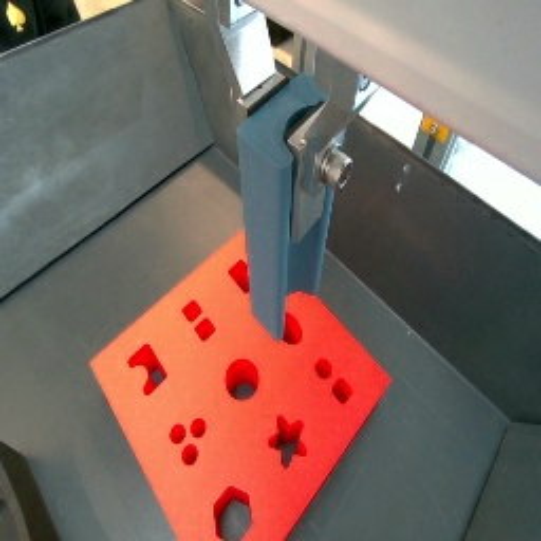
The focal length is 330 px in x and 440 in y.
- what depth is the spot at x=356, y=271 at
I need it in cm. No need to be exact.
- Approximately 47 cm.
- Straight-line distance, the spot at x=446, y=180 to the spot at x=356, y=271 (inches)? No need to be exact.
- Approximately 7 in.
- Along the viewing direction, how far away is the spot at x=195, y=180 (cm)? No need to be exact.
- Approximately 55 cm.
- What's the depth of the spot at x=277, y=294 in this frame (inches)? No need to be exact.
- Approximately 6 in.
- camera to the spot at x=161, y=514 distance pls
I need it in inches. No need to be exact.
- Approximately 13 in.
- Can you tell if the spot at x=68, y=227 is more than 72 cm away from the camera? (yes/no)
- No.
